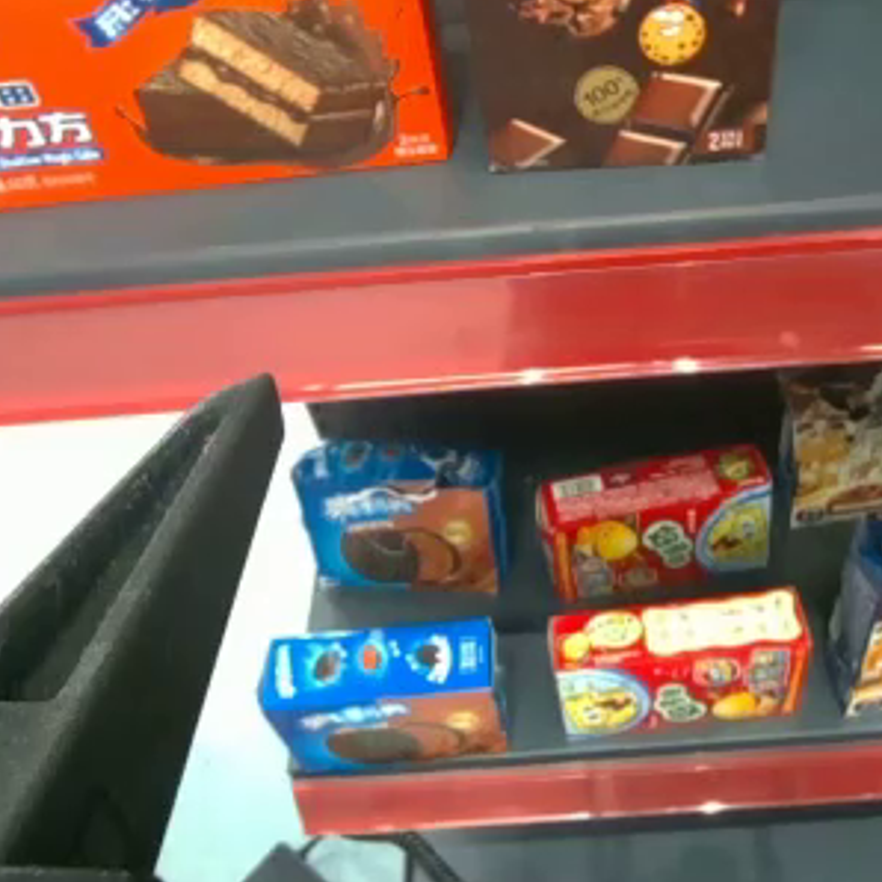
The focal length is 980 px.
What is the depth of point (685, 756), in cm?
58.8
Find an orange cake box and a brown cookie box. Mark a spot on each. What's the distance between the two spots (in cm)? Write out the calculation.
Orange cake box: pixel (137, 63), depth ≈ 27.4 cm
Brown cookie box: pixel (623, 36), depth ≈ 26.6 cm
Offset across the image ≈ 13.6 cm
Depth offset = 27.4 - 26.6 = 0.8 cm
Total distance = sqrt(offset across the image^2 + depth offset^2) = sqrt(13.6^2 + 0.8^2) = 13.6 cm
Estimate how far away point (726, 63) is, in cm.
27.3
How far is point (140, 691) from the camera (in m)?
0.09
